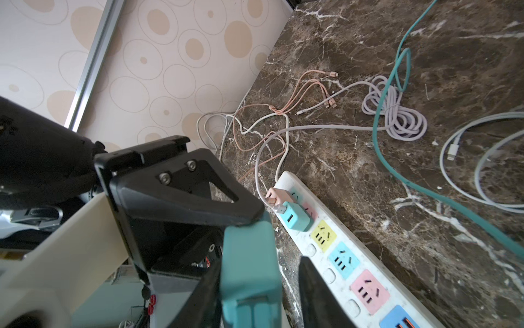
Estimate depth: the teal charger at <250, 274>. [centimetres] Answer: 7.6 centimetres
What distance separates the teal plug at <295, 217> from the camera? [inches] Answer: 11.2 inches
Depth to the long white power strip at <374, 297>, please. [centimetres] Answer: 22.0 centimetres
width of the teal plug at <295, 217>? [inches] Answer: 1.5 inches
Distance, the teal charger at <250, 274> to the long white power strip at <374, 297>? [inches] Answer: 9.0 inches
